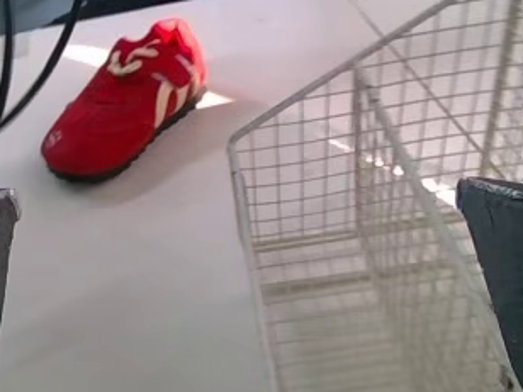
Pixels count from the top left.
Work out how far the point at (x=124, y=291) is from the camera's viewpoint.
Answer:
40.6 cm.
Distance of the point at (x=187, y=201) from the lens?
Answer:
46.8 cm.
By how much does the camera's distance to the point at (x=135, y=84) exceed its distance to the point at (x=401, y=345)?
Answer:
12.9 cm.
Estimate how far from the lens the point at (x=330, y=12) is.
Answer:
66.2 cm.
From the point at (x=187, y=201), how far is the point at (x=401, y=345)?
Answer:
17.9 cm.
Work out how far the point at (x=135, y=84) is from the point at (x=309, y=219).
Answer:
17.1 cm.
